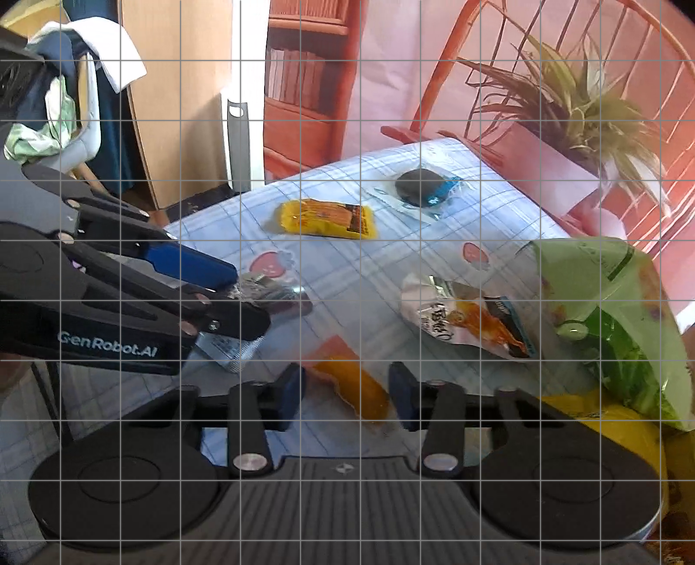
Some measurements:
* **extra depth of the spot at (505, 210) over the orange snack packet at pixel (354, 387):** 13.8 centimetres
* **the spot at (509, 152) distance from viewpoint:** 36.6 centimetres
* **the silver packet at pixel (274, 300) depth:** 17.0 centimetres
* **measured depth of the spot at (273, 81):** 49.2 centimetres
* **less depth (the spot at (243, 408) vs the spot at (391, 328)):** the spot at (243, 408)
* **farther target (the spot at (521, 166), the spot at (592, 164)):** the spot at (521, 166)
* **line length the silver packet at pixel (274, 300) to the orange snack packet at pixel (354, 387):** 6.2 centimetres
